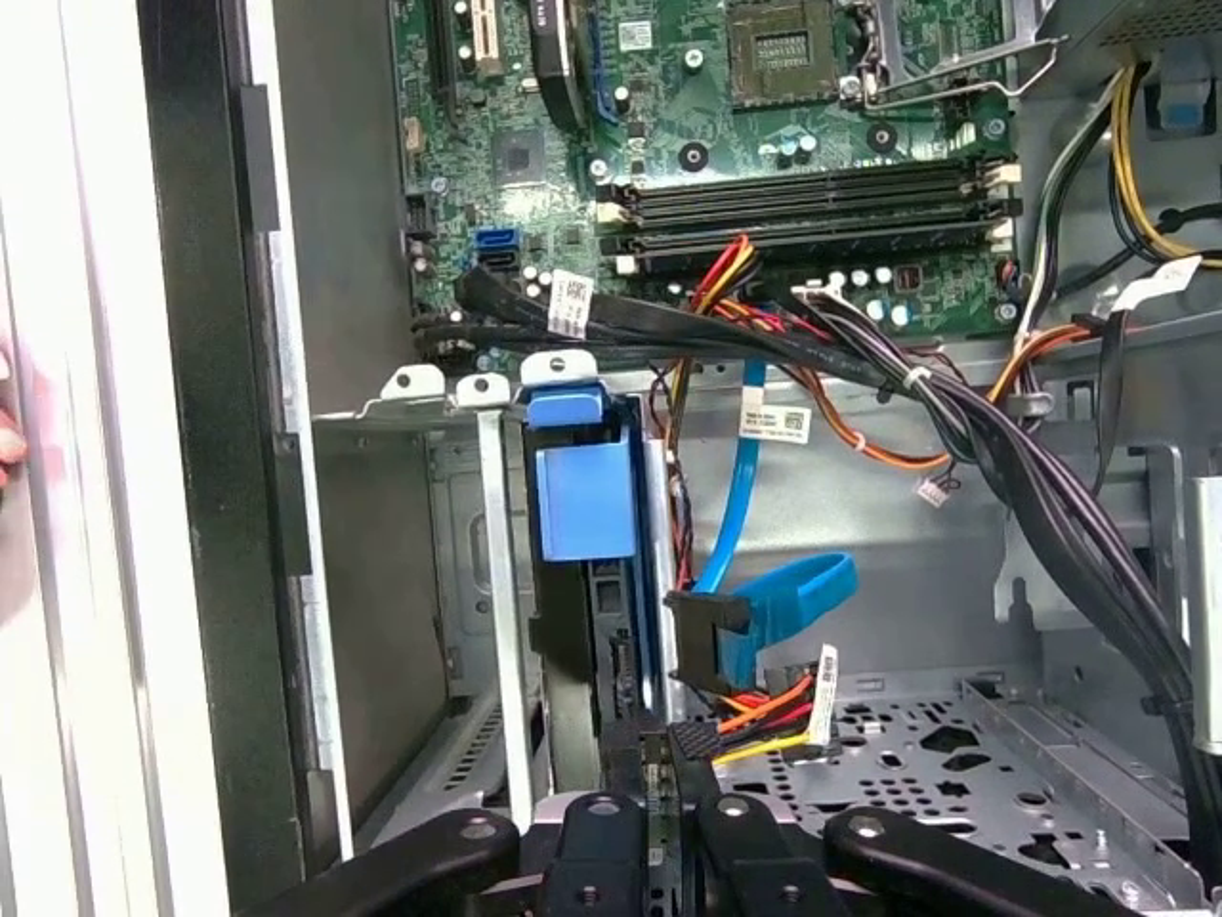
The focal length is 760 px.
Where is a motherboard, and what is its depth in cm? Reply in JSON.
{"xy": [604, 142], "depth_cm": 30.8}
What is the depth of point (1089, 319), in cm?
25.7
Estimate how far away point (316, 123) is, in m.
0.21
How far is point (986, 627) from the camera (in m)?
0.32
